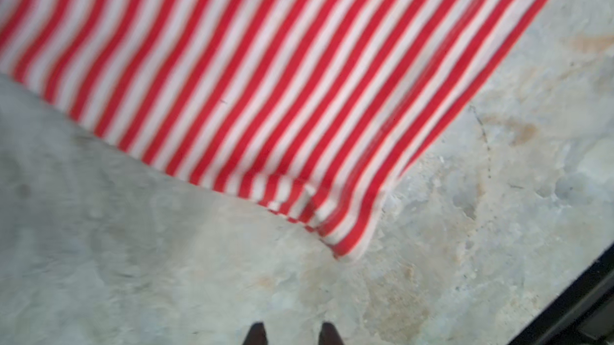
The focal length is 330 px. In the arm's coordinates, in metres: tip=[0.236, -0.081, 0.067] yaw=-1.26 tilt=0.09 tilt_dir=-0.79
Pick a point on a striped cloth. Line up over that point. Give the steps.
Striped cloth: at (264, 10)
Spot straight below the gripper: (283, 207)
Error right in the image ≈ -0.006 m
Error up in the image ≈ 0.077 m
Image right, in the arm's axes = (cos(yaw), sin(yaw)) = (cos(-1.26), sin(-1.26)) = (0.306, -0.952)
Image up, in the arm's axes = (-sin(yaw), cos(yaw)) = (0.952, 0.306)
Move = error right × image right + error up × image up = -0.006 × (0.306, -0.952) + 0.077 × (0.952, 0.306) = (0.071, 0.029) m
Goal = tip + move = (0.236, -0.081) + (0.071, 0.029) = (0.307, -0.052) m
Distance to move = √(0.071² + 0.029²) = 0.077 m
Already lined up (within 0.02 m)? 0.077 ≥ 0.02, so no
